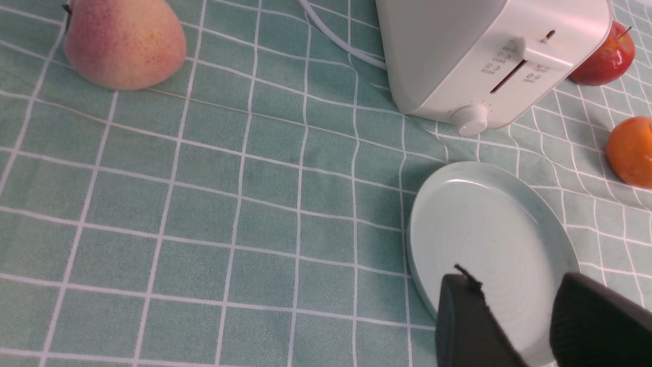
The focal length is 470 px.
Is point column 293, row 111 or is point column 278, row 327 the farther one from the camera?
Point column 293, row 111
Which one's nearer, point column 292, row 269 or point column 125, row 288?
Point column 125, row 288
What distance separates point column 220, row 192 from the camera (cm)?
34.5 cm
What distance separates point column 241, row 264 from the camera (cm)?
32.9 cm
I'd like to know the distance between point column 220, row 192 and point column 313, row 266. Report lengths in cm.
8.7 cm
I'm wondering how far point column 293, row 111 is from point column 125, row 288. Report lengths in cm.
19.5 cm
